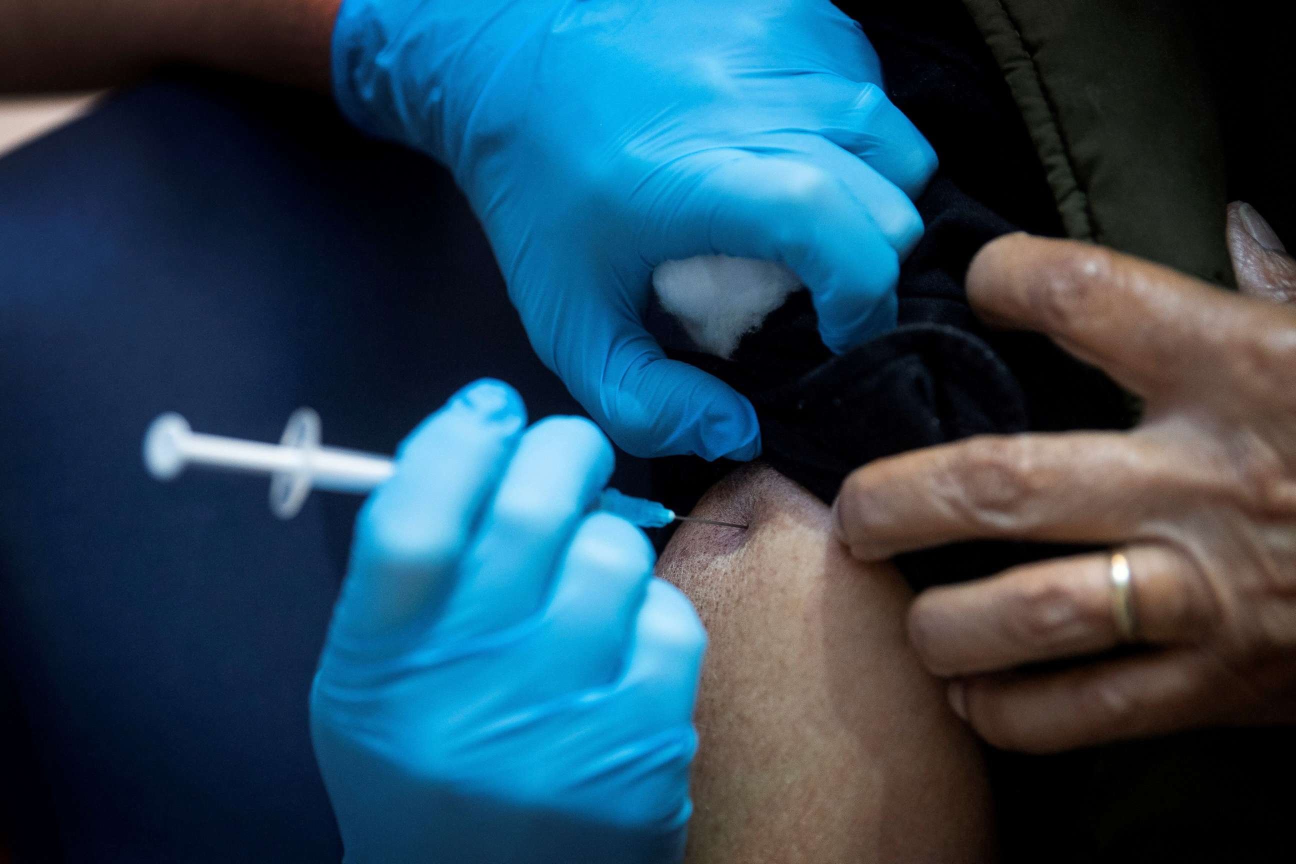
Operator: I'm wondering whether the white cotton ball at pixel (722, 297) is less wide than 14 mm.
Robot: No
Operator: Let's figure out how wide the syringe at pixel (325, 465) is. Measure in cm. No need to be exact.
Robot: Approx. 2 cm
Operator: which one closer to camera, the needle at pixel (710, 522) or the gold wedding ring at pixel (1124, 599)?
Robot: The gold wedding ring
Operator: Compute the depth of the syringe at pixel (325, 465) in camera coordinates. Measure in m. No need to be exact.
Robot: Approx. 0.19 m
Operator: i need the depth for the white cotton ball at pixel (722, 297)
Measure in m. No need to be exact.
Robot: Approx. 0.25 m
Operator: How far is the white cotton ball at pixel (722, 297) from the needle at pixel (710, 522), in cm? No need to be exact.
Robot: Approx. 6 cm
